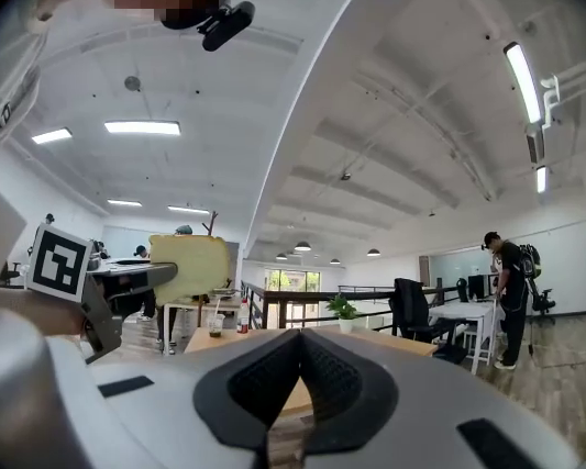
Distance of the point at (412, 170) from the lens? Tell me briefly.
10.7 ft.
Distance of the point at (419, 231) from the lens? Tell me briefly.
17.8 ft.
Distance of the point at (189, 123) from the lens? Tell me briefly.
8.3 ft.
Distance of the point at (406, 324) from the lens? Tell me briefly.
4.3 ft.
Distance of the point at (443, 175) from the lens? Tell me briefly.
10.2 ft.
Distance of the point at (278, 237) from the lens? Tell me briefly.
22.8 ft.
